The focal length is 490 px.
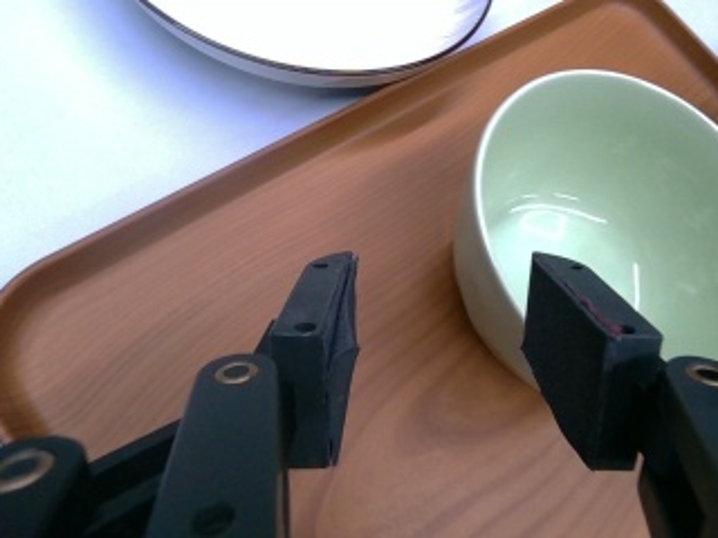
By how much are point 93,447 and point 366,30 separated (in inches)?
8.05

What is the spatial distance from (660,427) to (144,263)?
163 millimetres

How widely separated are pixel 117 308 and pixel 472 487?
0.453 ft

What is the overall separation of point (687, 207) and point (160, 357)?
20.8 cm

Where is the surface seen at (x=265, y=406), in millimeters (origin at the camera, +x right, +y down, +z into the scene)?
(-12, 18, 64)

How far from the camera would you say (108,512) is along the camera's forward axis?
63 mm

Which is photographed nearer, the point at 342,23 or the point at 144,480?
the point at 144,480

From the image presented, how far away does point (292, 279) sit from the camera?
0.611ft

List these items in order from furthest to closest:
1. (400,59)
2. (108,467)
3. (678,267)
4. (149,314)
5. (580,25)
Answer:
(580,25) → (400,59) → (678,267) → (149,314) → (108,467)

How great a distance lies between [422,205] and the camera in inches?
8.26

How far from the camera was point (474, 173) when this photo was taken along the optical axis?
14.4cm

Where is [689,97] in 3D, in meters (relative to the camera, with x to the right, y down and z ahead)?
(0.197, -0.102, 0.274)

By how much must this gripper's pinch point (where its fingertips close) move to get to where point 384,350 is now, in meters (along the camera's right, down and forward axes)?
(-0.008, 0.023, 0.071)

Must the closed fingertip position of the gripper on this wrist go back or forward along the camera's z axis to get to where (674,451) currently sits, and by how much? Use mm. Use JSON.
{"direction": "back", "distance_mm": 50}

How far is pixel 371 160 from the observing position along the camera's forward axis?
0.212 metres

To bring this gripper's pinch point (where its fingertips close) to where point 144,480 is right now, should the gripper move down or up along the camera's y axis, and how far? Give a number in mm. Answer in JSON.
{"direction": "down", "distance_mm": 21}

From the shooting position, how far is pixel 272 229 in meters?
0.191

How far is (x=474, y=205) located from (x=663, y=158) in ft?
0.339

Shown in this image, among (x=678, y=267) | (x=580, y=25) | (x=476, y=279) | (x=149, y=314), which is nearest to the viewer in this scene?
(x=476, y=279)

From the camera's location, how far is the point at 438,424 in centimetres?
17.8

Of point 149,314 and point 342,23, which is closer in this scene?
point 149,314

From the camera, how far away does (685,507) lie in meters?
0.061

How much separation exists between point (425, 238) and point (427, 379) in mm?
59

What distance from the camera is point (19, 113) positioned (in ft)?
0.618

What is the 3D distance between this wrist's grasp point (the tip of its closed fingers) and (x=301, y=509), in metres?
0.092

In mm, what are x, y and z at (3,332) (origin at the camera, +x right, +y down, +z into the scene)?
(-108, 20, 157)
